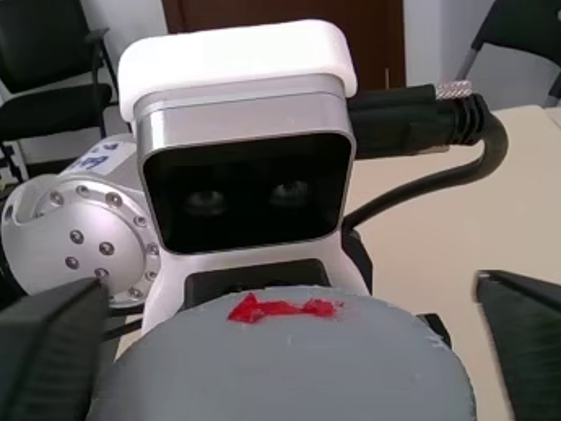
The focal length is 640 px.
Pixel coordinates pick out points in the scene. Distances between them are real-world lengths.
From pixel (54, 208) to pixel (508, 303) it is 18.9 cm.
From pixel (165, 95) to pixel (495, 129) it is 7.9 cm.
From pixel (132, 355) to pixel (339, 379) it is 3.1 cm.
